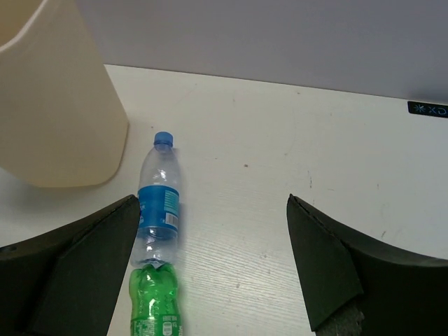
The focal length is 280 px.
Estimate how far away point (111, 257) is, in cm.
11.5
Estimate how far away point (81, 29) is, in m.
0.365
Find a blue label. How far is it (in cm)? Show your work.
Pixel: (159, 199)
Edge pixels: (158, 185), (158, 227)
Span in pixels = 227 − 185 = 42 px
Real span ≈ 6.1 cm
Depth = focal length × real span / span in pixels = 280 × 6.1 / 42 = 40.7 cm
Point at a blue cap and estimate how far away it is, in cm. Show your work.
Pixel: (162, 136)
Edge pixels: (154, 138), (172, 139)
Span in pixels = √((172 − 154)² + (139 − 138)²) = 18 px
Real span ≈ 3.1 cm
Depth = focal length × real span / span in pixels = 280 × 3.1 / 18 = 48.2 cm
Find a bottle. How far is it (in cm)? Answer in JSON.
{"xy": [155, 248], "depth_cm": 36.5}
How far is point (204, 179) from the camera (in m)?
0.471
